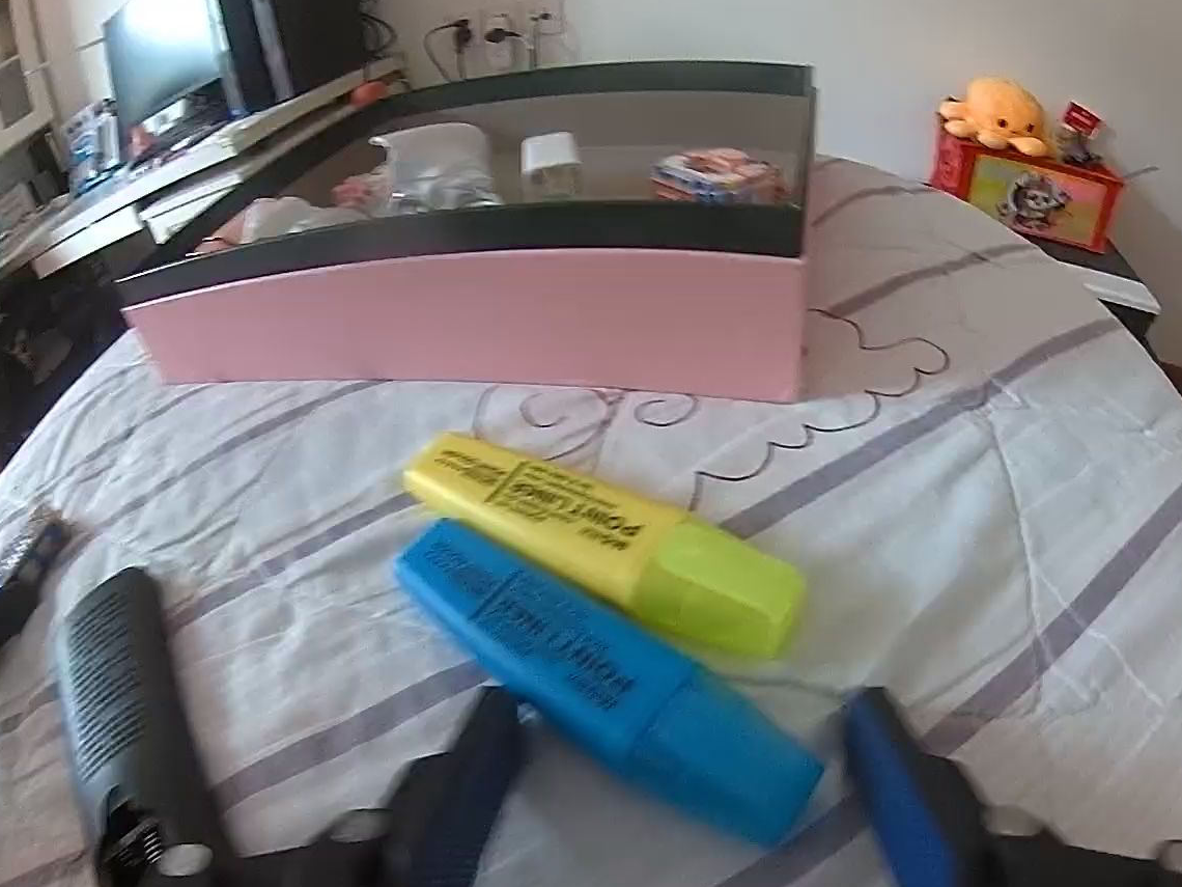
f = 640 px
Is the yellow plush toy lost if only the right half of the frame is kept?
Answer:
no
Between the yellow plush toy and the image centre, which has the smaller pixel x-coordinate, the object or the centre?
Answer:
the centre
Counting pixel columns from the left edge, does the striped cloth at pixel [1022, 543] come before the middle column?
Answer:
no
